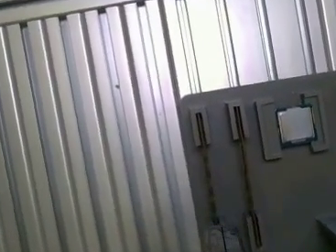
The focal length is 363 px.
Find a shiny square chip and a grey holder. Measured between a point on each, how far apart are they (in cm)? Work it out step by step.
Shiny square chip: at (297, 124), depth ≈ 34.5 cm
Grey holder: at (306, 193), depth ≈ 35.8 cm
Offset in the image plane ≈ 7.0 cm
Depth offset = 35.8 - 34.5 = 1.3 cm
Straight-line distance = √(offset in the image plane² + depth offset²) = √(7.0² + 1.3²) = 7.1 cm
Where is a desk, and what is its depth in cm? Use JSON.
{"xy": [85, 158], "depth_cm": 36.3}
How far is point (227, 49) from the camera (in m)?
0.361
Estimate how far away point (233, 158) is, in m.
0.355
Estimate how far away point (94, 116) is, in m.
0.361
